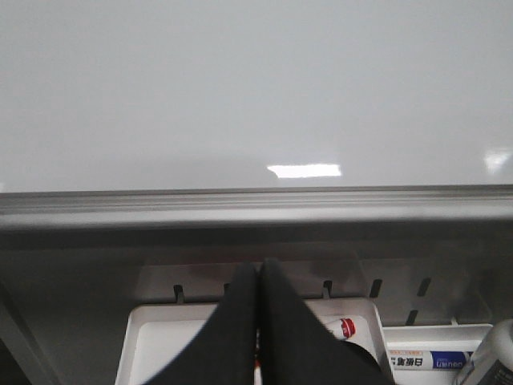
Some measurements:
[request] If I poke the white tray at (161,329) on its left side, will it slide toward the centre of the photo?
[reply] Yes
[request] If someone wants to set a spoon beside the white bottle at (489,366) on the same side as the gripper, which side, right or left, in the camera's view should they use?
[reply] Left
